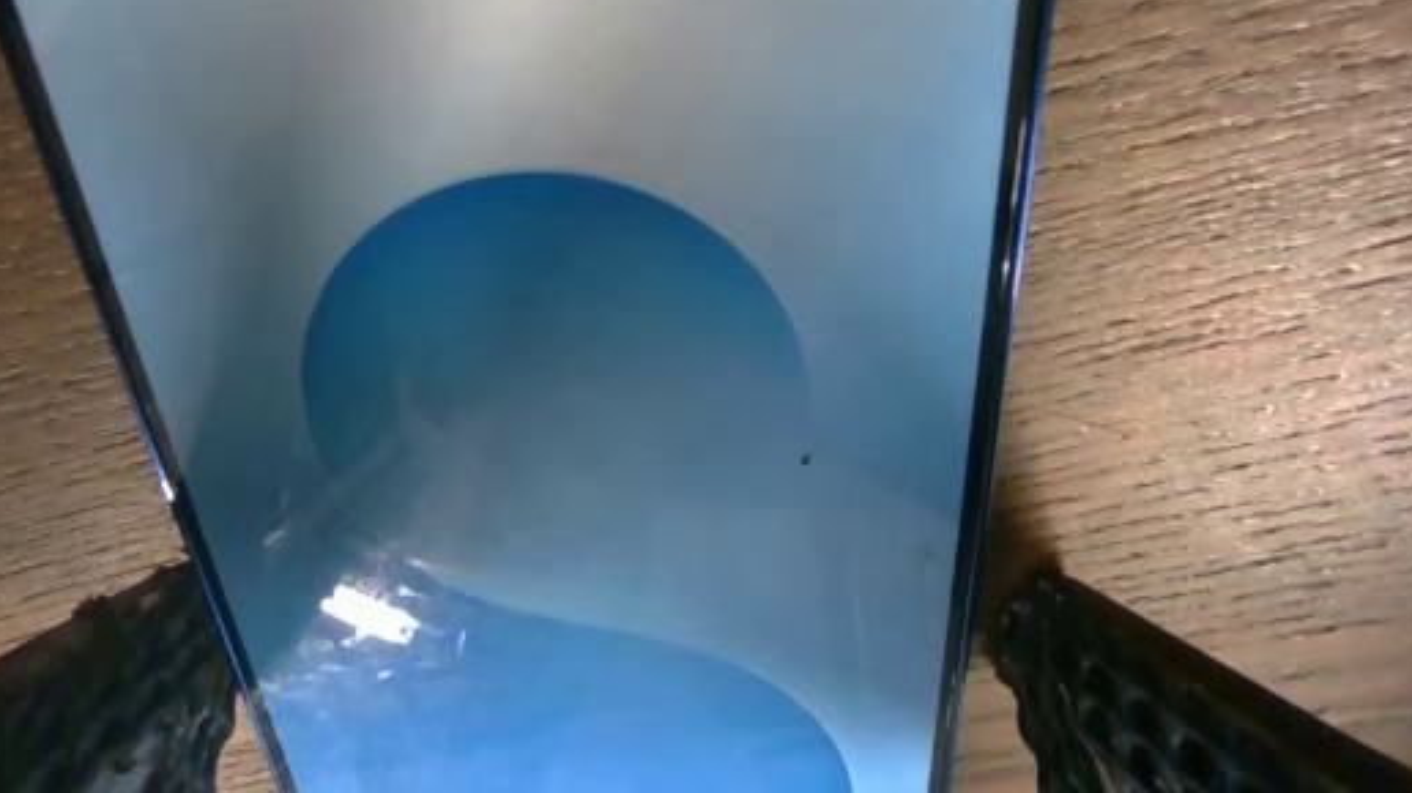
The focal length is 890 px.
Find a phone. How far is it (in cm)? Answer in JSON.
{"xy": [526, 94], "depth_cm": 6.5}
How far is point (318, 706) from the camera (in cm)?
9.2
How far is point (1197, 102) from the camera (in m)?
0.073
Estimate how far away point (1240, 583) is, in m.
0.094
